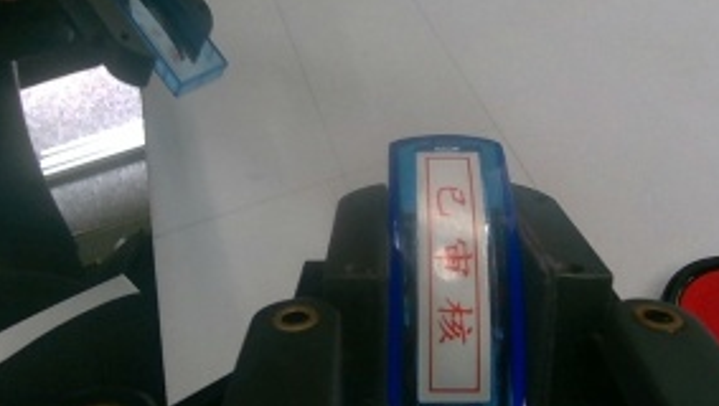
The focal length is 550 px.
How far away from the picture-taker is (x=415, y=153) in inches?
3.86

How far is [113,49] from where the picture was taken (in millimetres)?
196

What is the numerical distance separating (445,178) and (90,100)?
5.173ft

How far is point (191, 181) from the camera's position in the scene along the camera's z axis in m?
0.321

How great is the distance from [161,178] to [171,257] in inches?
2.23

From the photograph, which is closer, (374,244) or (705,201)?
(374,244)

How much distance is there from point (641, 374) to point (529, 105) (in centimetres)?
27.8

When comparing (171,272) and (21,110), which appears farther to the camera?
(21,110)

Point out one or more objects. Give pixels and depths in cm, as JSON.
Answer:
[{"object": "cap", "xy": [168, 34], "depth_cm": 21.2}, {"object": "blue stamp", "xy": [456, 288], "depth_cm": 8.6}]

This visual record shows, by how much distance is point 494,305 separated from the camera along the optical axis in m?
0.085

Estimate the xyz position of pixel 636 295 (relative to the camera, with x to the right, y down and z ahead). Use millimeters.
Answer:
(125, 42, 241)

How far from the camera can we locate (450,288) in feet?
0.282

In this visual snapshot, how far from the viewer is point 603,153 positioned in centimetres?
29.0

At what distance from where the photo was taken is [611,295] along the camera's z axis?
7.4 cm

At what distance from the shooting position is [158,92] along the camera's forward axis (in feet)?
1.213

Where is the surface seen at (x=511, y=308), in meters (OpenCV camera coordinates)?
(0.024, 0.017, 0.085)

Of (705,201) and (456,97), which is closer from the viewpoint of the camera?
(705,201)

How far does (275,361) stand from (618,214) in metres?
0.246
